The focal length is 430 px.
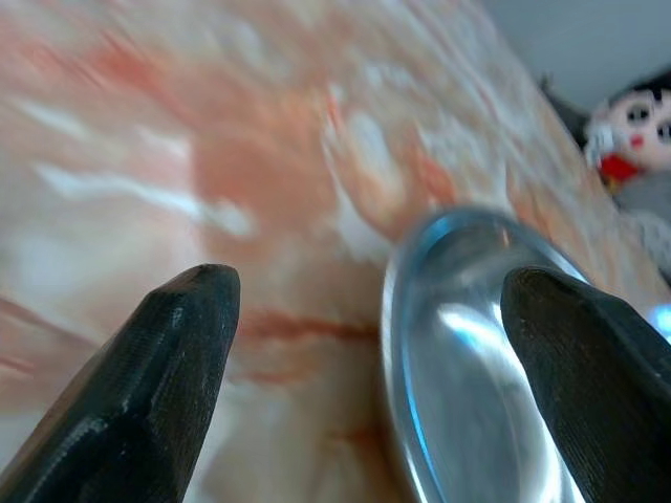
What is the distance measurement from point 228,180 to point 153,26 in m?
0.090

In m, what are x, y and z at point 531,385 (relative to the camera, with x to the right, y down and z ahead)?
(0.041, 0.029, 0.091)

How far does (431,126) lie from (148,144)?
211 millimetres

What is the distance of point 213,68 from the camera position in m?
0.207

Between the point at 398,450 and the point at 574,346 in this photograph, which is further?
the point at 398,450

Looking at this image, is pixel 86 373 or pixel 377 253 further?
pixel 377 253

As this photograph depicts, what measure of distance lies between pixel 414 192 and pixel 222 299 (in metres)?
0.179

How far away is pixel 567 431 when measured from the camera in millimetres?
76

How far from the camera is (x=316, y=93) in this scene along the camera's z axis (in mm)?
246

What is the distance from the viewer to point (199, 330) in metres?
0.075

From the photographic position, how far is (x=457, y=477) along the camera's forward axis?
6.21 inches

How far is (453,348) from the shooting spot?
192mm

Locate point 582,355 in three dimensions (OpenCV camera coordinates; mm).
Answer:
(42, 18, 73)

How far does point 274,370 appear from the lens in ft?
0.459

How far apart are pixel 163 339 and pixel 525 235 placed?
7.03 inches

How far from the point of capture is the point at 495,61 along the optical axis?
52.3 cm

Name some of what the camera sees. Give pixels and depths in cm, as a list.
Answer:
- bowl [472,356]: 19.6 cm

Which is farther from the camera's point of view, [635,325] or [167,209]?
[167,209]
